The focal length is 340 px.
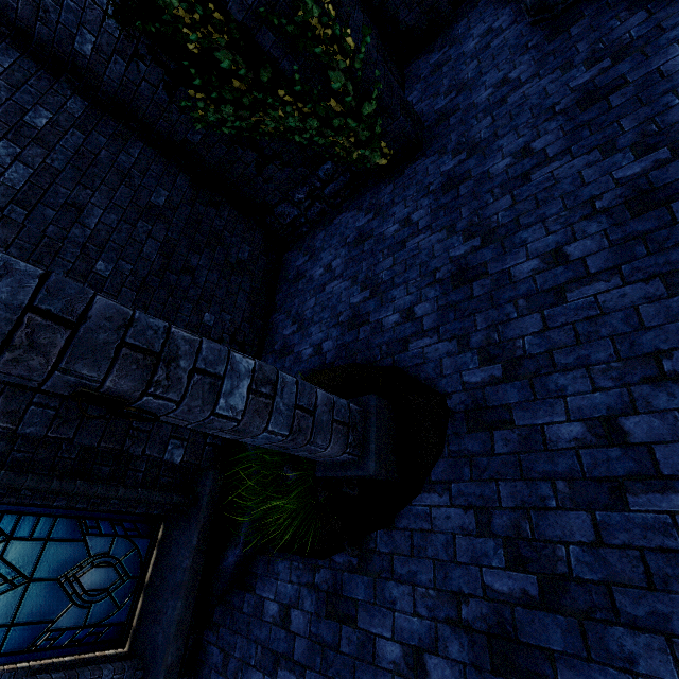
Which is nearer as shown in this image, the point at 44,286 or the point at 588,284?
the point at 44,286

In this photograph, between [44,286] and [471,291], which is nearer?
[44,286]

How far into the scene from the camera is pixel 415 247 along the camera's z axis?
4.27m

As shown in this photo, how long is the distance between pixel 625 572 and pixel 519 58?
5540 millimetres

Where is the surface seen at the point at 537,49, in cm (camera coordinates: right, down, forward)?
(245, -359, 420)

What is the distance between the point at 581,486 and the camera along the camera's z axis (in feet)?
7.22

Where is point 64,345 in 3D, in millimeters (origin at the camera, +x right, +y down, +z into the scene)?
(-1295, 27, 1597)

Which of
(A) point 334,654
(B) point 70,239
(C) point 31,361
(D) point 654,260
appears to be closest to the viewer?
(C) point 31,361

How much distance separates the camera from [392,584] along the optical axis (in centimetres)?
279

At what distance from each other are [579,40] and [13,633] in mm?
8488

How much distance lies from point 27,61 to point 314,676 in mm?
7778

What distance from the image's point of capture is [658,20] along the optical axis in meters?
3.20

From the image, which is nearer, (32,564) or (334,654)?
(334,654)

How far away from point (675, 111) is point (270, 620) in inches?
232

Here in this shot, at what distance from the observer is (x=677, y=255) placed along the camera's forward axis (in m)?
2.35

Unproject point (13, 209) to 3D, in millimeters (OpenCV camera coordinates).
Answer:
(-3750, -1494, 3902)

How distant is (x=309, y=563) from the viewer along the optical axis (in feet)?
11.3

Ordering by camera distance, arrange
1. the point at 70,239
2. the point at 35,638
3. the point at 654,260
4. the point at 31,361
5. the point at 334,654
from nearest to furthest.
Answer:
the point at 31,361, the point at 654,260, the point at 334,654, the point at 35,638, the point at 70,239

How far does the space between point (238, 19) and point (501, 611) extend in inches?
242

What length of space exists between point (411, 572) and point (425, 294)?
2649 mm

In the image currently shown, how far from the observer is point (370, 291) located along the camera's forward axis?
14.9 feet

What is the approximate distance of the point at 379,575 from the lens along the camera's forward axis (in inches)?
114

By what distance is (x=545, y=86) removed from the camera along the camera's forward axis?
3.85 meters
